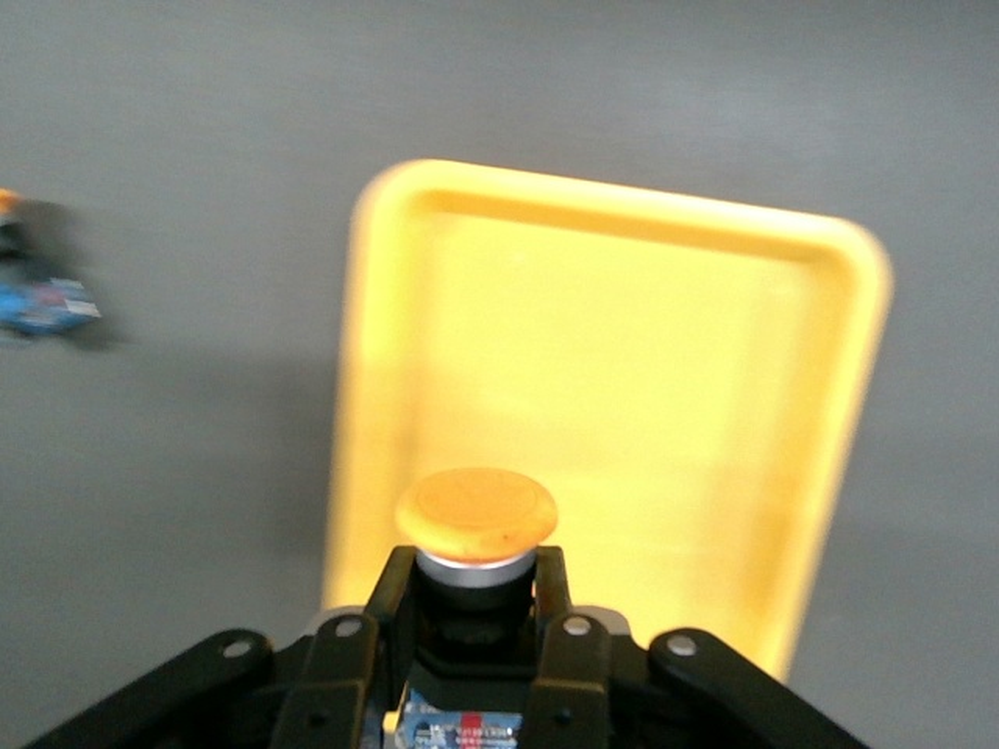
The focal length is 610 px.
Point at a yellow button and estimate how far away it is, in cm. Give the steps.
Location: (473, 515)
Edge pixels: (397, 515), (556, 515)
Apparent span = 556 - 397 = 159 px
Physical span ≈ 3.9 cm
Distance = focal length * physical span / apparent span = 610 * 3.9 / 159 = 15.0 cm
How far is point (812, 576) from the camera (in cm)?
37.2
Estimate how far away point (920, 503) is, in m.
0.36
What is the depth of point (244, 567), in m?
0.38
